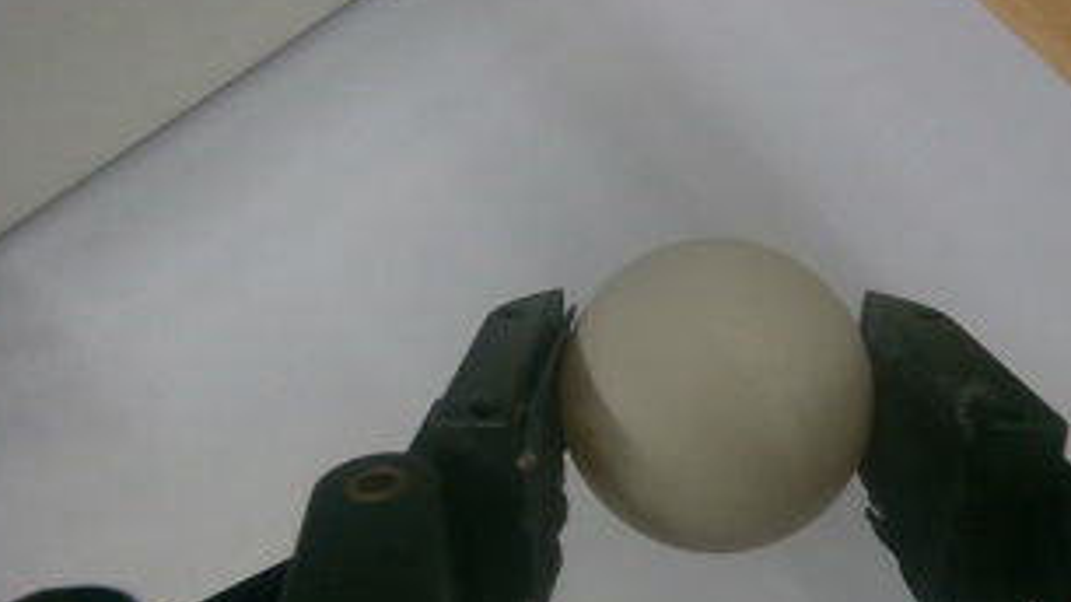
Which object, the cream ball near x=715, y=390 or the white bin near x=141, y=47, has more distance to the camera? the white bin
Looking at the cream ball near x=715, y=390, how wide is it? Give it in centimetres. 3.8 cm
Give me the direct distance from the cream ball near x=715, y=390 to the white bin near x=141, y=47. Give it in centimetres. 23.1 cm
